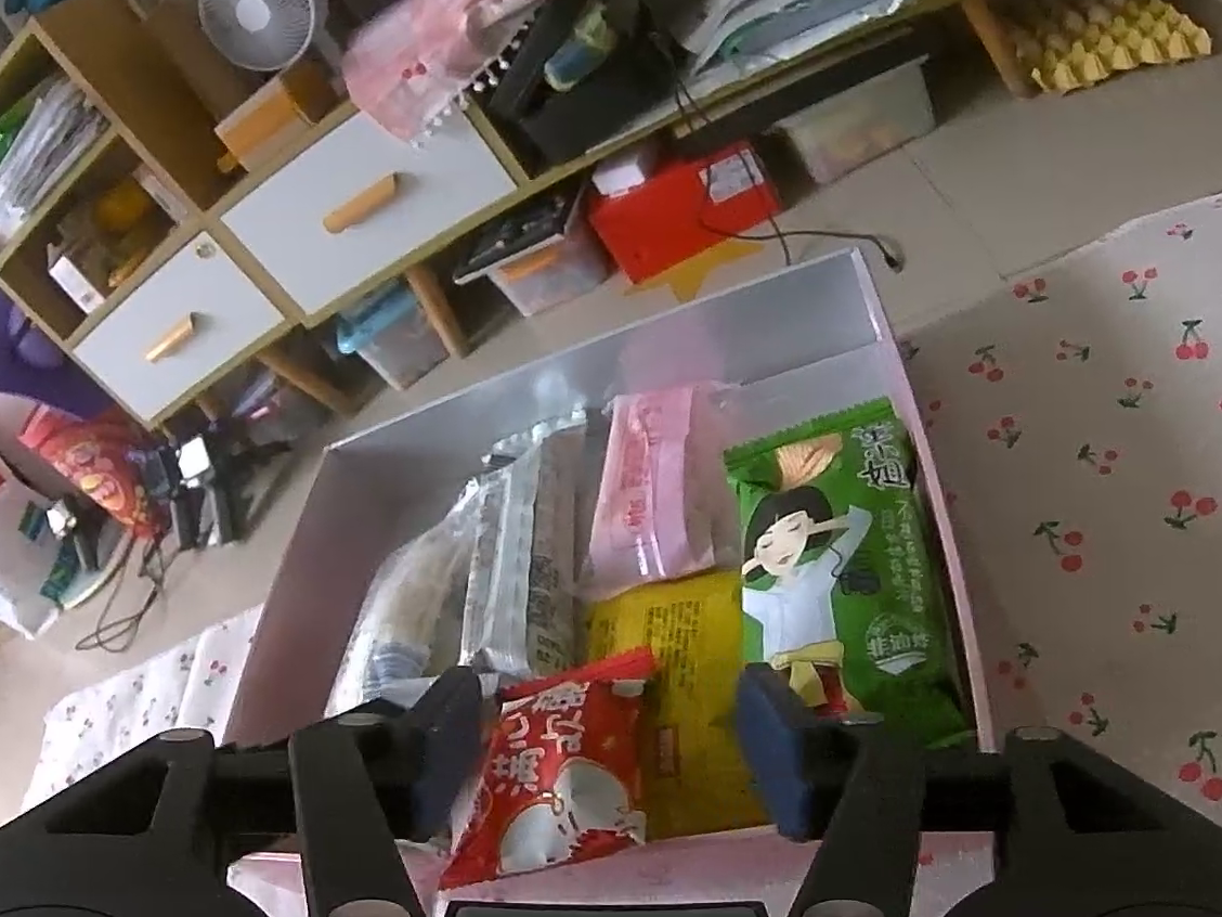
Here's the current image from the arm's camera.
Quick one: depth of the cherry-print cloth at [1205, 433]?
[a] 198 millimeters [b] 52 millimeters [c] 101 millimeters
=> a
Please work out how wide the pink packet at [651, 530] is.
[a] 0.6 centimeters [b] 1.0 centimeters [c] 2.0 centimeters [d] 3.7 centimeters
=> d
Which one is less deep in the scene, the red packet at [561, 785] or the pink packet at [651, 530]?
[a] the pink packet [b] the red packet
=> b
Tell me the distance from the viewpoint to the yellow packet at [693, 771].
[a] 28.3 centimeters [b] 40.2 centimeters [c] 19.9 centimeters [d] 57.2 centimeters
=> c
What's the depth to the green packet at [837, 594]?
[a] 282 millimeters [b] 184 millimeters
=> b
